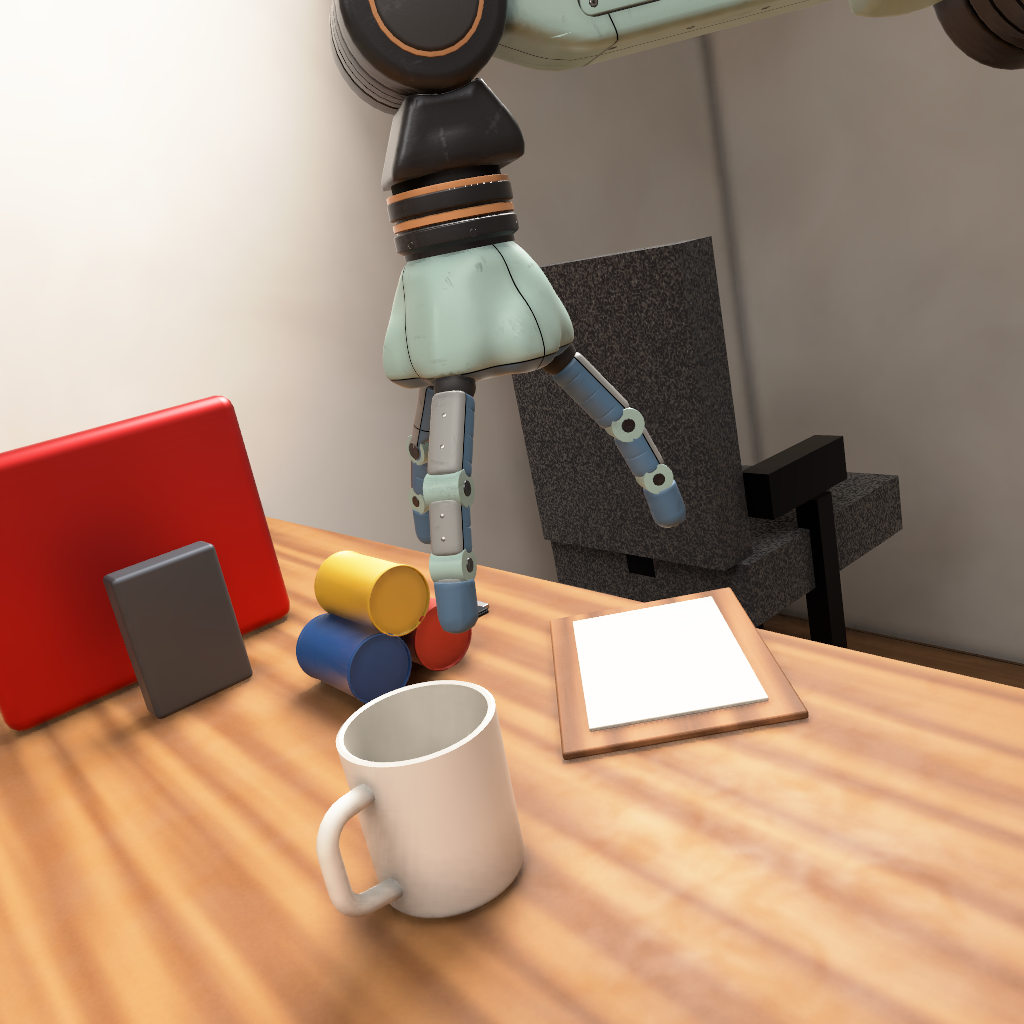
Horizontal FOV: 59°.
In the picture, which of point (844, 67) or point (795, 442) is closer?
point (844, 67)

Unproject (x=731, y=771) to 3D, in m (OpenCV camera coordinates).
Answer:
(0.131, 0.155, 0.546)

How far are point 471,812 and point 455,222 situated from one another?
0.286 meters

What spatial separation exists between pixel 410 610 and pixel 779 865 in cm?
36.2

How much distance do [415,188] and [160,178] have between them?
42.69 inches

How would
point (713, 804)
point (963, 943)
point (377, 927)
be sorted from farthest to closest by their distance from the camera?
point (713, 804) > point (377, 927) > point (963, 943)

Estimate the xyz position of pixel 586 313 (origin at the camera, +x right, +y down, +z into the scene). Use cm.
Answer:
(11.3, -30.0, 137.9)

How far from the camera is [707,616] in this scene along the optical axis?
0.736 m

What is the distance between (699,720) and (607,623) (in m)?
0.177

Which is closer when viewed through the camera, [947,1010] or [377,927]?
[947,1010]

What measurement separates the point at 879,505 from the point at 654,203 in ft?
2.783

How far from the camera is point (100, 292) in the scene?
50.83 inches

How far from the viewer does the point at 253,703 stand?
30.32 inches

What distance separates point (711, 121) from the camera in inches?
81.94

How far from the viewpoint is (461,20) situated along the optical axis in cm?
38.1

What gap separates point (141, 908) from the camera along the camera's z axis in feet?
1.746

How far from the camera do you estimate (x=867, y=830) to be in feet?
1.555

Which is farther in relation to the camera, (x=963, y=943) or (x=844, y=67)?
(x=844, y=67)

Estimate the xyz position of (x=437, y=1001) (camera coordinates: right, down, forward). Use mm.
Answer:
(-34, 226, 421)

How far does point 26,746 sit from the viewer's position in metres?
0.778

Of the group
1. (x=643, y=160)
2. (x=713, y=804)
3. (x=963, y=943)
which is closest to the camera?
(x=963, y=943)

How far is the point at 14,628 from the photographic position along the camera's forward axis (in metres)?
0.784

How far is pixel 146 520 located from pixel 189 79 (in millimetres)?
823
